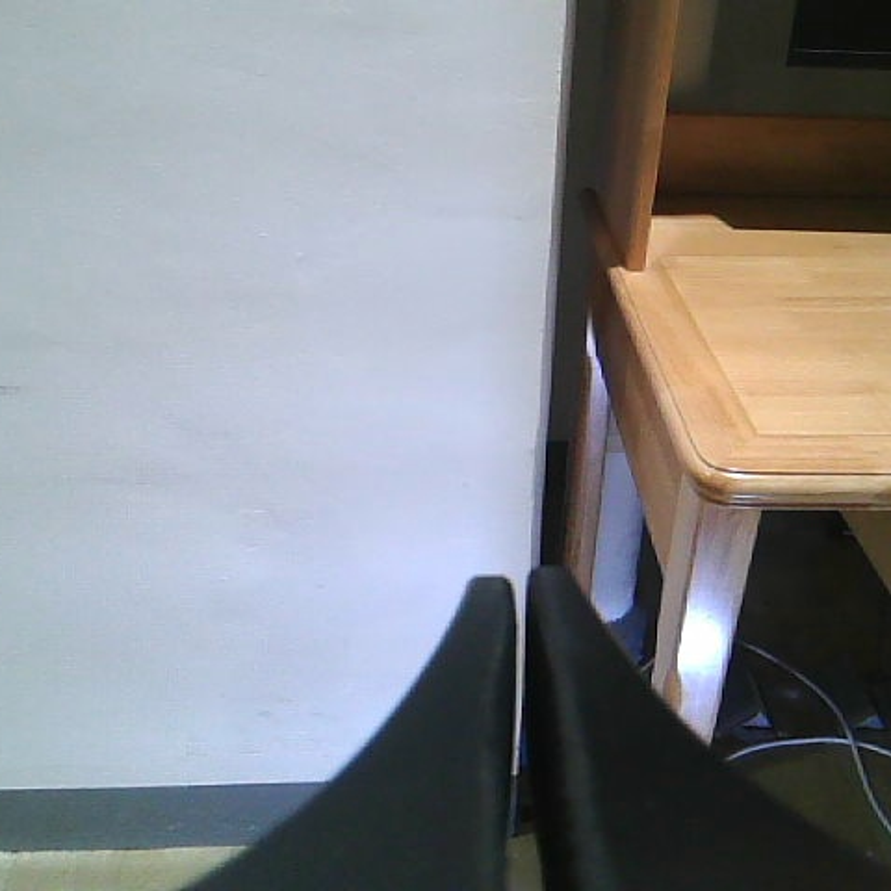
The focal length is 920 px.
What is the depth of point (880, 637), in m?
1.45
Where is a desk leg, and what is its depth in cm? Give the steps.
Pixel: (711, 546)
Edge pixels: (661, 603), (735, 619)
Size in pixels = √((735 − 661)² + (619 − 603)²) = 76 px
Real size ≈ 5.0 cm
Distance from the camera = focal length × real size ÷ size in pixels = 920 × 5.0 ÷ 76 = 60.5 cm
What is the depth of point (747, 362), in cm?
62.4
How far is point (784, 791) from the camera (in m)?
1.20
